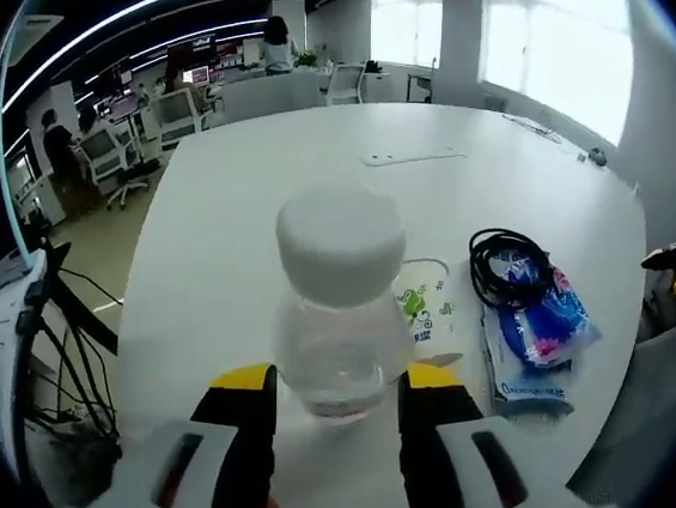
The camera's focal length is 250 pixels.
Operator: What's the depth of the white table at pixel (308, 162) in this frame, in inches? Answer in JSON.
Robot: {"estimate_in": 19.1}
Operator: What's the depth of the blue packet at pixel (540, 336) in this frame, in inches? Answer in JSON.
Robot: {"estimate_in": 7.0}
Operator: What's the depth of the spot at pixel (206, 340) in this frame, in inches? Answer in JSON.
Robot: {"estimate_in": 8.3}
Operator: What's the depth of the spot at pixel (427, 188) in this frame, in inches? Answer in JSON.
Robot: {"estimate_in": 16.0}
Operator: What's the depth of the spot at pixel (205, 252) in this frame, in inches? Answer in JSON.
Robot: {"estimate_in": 11.9}
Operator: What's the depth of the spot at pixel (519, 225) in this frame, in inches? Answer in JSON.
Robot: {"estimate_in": 13.3}
